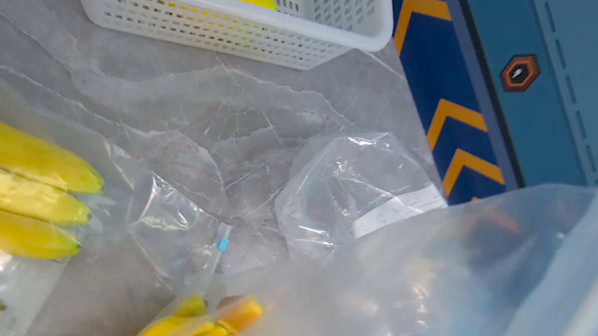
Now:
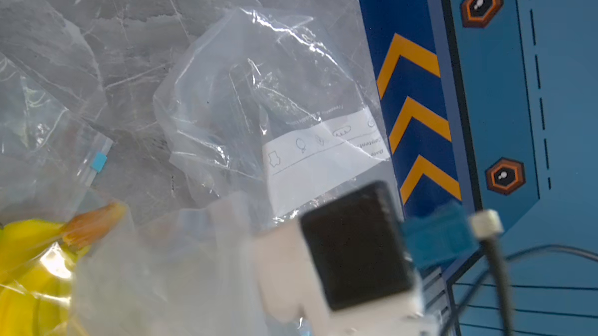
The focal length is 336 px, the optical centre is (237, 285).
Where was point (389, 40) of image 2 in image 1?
[435, 104]
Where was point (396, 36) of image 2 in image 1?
[442, 100]
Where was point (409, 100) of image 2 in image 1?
[460, 151]
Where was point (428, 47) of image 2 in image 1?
[473, 108]
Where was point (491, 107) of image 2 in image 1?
[539, 154]
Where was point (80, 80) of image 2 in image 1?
[209, 186]
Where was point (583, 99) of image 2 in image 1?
out of view
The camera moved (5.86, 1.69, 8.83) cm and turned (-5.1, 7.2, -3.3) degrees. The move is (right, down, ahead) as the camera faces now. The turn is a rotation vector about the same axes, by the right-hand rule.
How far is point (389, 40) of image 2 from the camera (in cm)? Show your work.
Match in image 1: (435, 104)
Lens distortion: small, but non-square pixels can throw off triangulation
Depth ≈ 49.6 cm
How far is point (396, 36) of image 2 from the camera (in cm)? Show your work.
Match in image 1: (442, 100)
Lens distortion: small, but non-square pixels can throw off triangulation
Depth ≈ 48.7 cm
